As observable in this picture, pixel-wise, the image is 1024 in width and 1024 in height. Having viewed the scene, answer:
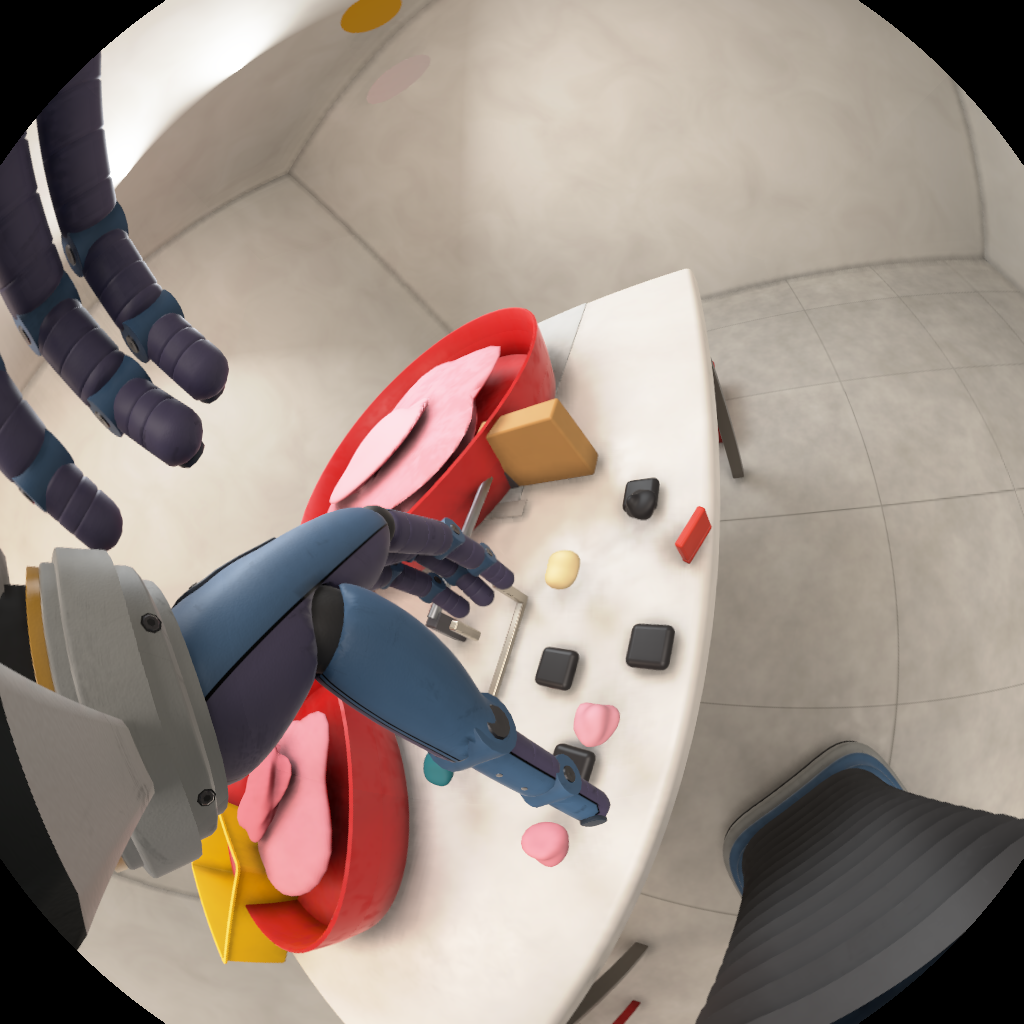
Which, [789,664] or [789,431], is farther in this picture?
[789,431]

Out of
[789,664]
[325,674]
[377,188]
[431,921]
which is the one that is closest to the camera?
[325,674]

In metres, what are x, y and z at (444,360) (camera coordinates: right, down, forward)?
(-0.208, -0.467, 1.071)

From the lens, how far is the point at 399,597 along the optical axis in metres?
0.649

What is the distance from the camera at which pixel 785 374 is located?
1219 mm

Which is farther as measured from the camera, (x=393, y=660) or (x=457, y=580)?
(x=457, y=580)

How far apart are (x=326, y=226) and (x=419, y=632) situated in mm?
2995

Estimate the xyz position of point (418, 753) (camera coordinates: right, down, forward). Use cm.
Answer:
(-12.7, 32.9, 42.3)

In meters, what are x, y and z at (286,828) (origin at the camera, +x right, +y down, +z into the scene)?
(-0.347, 0.487, 0.349)

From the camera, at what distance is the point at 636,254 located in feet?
5.755

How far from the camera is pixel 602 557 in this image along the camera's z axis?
0.435m

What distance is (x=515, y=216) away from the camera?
1.750 meters

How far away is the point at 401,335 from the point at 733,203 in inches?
90.30

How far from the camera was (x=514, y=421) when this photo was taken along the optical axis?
49.4 cm

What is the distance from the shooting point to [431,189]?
1666 mm

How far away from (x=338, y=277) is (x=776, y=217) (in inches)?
106.42

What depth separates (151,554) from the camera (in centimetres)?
114.5

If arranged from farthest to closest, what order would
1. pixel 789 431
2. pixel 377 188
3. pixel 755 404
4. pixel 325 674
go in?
pixel 377 188
pixel 755 404
pixel 789 431
pixel 325 674

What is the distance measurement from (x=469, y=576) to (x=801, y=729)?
1.015 m

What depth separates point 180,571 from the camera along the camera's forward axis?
1.255 m

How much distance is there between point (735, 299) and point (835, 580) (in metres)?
1.733

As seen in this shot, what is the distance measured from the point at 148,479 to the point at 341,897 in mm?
1876

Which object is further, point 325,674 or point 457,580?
point 457,580
